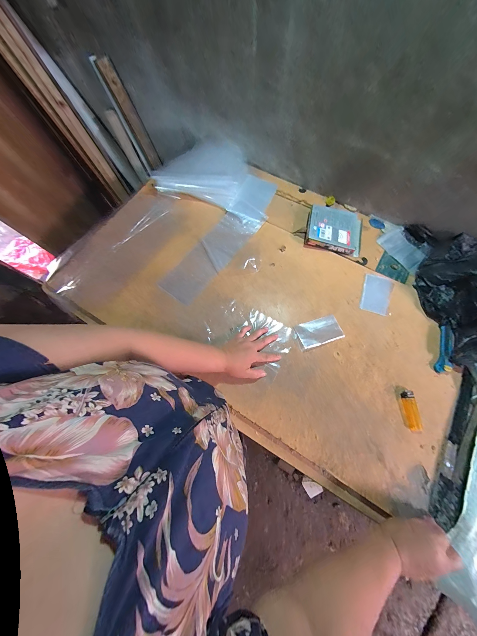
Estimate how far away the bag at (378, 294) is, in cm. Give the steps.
Endpoints: (380, 275), (372, 313)
True size ≈ 10.1 cm
Apparent size = √((380 - 372)² + (313 - 275)²) = 39 px
Focal length ≈ 210 px
Distance = focal length × true size / apparent size = 210 × 10.1 / 39 = 54.4 cm
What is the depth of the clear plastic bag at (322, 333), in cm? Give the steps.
Endpoints: (296, 339), (339, 325)
True size ≈ 11.2 cm
Apparent size = √((339 - 296)² + (339 - 325)²) = 45 px
Distance = focal length × true size / apparent size = 210 × 11.2 / 45 = 52.3 cm
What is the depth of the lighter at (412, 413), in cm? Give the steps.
Endpoints: (404, 389), (415, 432)
True size ≈ 9.4 cm
Apparent size = √((415 - 404)² + (432 - 389)²) = 44 px
Distance = focal length × true size / apparent size = 210 × 9.4 / 44 = 44.9 cm
